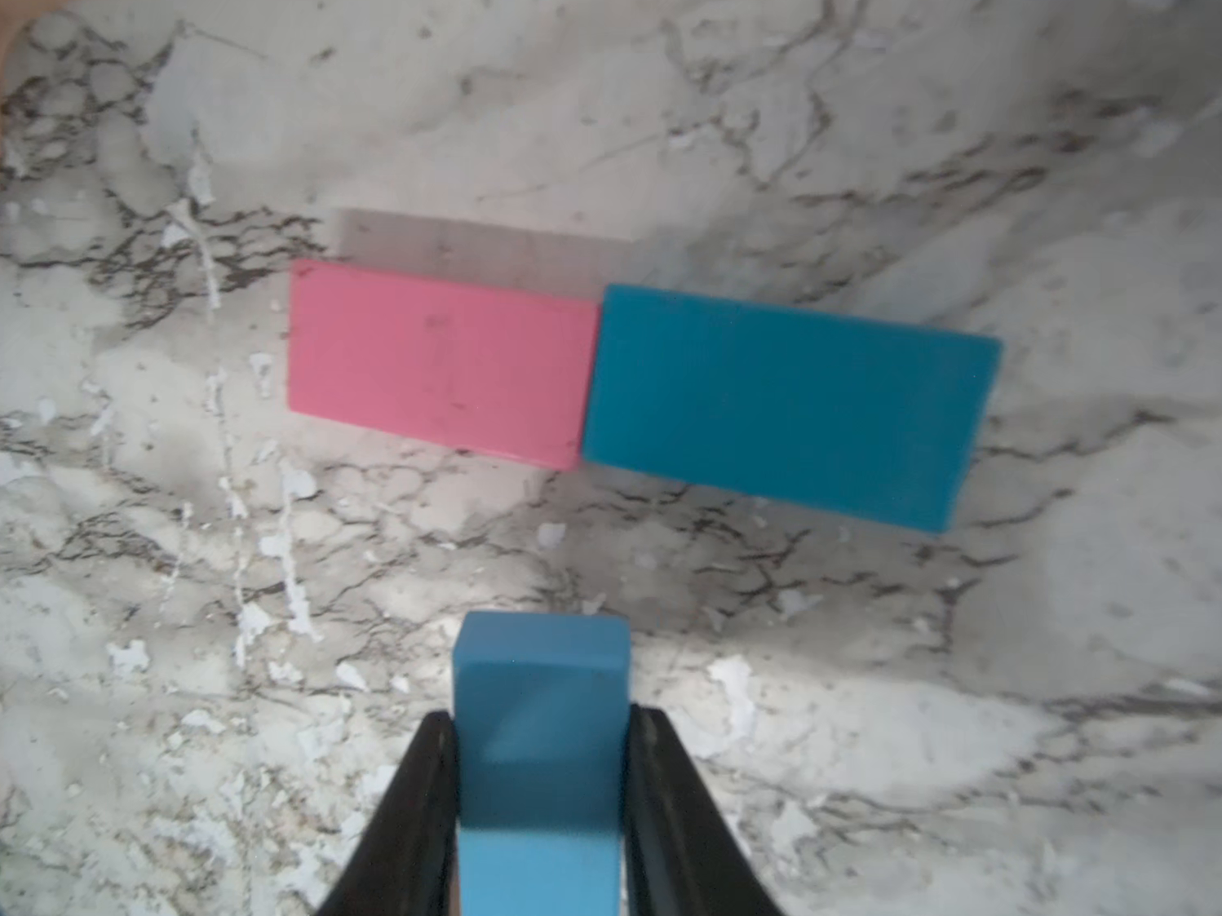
Q: Depth of the pink block at pixel 437,360 from the viewer?
Options: 17.7 centimeters | 10.2 centimeters | 30.8 centimeters | 53.6 centimeters
A: 10.2 centimeters
Q: For this image, determine the depth of the light blue block at pixel 540,762.
Options: 36.7 centimeters | 9.1 centimeters | 18.2 centimeters
A: 9.1 centimeters
Q: Looking at this picture, how long is the pink block at pixel 437,360?
Options: 3.3 centimeters | 5.9 centimeters | 1.8 centimeters | 10.8 centimeters
A: 5.9 centimeters
Q: What is the true 3D distance from the light blue block at pixel 540,762 to the teal block at pixel 790,402?
Options: 6.9 centimeters | 11.1 centimeters | 4.2 centimeters
A: 6.9 centimeters
